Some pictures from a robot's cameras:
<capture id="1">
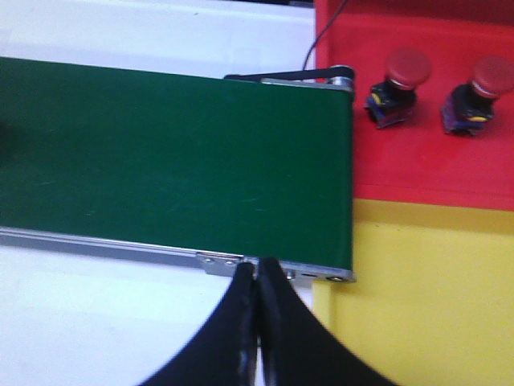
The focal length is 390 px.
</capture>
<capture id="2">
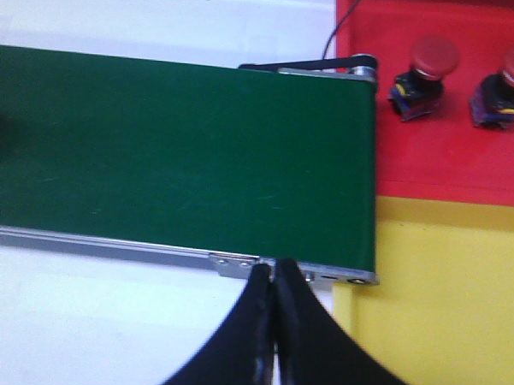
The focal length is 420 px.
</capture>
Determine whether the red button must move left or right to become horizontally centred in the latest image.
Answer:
left
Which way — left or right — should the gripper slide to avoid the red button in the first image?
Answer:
left
